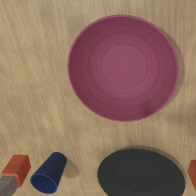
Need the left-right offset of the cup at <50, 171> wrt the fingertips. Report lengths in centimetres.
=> left 14.3
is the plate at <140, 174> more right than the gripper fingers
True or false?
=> True
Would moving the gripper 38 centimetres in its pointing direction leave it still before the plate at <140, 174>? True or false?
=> False
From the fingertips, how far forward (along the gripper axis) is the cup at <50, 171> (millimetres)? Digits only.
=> 198
